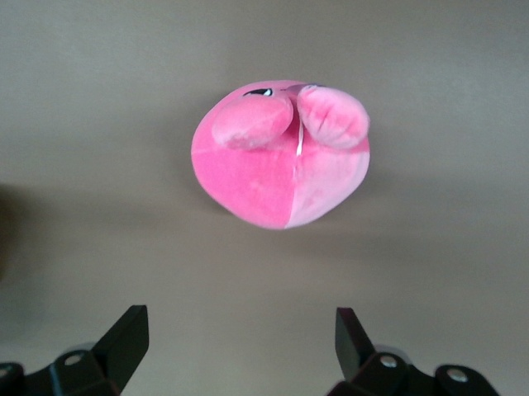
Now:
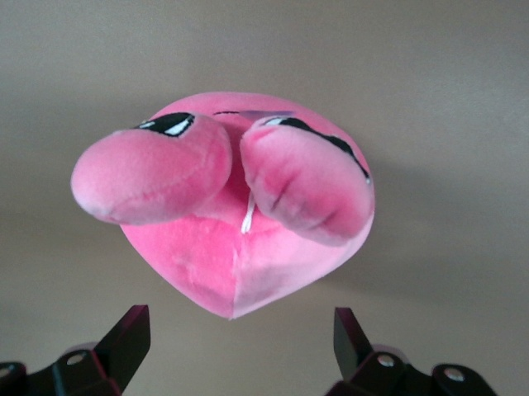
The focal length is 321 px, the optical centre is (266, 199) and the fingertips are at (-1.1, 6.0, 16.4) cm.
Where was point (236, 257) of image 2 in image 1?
[295, 170]
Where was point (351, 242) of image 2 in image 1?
[359, 163]
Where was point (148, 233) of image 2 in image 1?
[233, 171]
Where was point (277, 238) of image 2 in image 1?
[316, 158]
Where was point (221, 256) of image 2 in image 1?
[284, 174]
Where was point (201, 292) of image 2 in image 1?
[267, 206]
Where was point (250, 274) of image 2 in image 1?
[302, 181]
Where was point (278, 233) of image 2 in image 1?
[317, 154]
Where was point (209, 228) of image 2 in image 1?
[276, 156]
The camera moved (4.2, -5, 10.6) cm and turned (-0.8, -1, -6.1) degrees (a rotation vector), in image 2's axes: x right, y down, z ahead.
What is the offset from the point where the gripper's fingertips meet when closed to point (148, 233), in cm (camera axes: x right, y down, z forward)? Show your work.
Same point in image 1: (233, 171)
Lens distortion: small
Corrected for the turn = (233, 171) rotated by (0.8, 1, 6.1) degrees = (242, 163)
Shift in x = 242 - 148 = 94 px
Pixels from centre = 242 - 266 = -24 px
Depth = (focal length * move right - pixels from centre * move ahead) / shift = (321 * 4.2 - (-24) * 10.6) / 94 = (1348.2 - (-254.4)) / 94 = 1602.6 / 94 = 17.0 cm
Right of the camera = (x - centre x) * depth / focal length = (148 - 266) * 17.0 / 321 = -6.2 cm
Down from the camera = (y - centre y) * depth / focal length = (233 - 199) * 17.0 / 321 = 1.8 cm
From the fingertips = (right, down, depth) - fingertips = (-6.2, 1.8, 17.0) - (-1.1, 6.0, 16.4) = (-5.1, -4.2, 0.6) cm
Is that point where the fingertips would close? no
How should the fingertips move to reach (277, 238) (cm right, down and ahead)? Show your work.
Same point in image 1: (316, 158)
Lens distortion: small
Corrected for the turn = (316, 158) rotated by (0.8, 1, 6.1) degrees = (326, 159)
Shift in y = 159 - 238 = -79 px
Pixels from centre = 159 - 199 = -40 px
Depth = (focal length * move down - pixels from centre * move ahead) / shift = (321 * (-5) - (-40) * 10.6) / (-79) = (-1605 - (-424)) / (-79) = -1181 / (-79) = 14.9 cm
Right of the camera = (x - centre x) * depth / focal length = (277 - 266) * 14.9 / 321 = 0.5 cm
Down from the camera = (y - centre y) * depth / focal length = (238 - 199) * 14.9 / 321 = 1.8 cm
From the fingertips = (right, down, depth) - fingertips = (0.5, 1.8, 14.9) - (-1.1, 6.0, 16.4) = (1.6, -4.2, -1.5) cm
Is that point where the fingertips would close? no
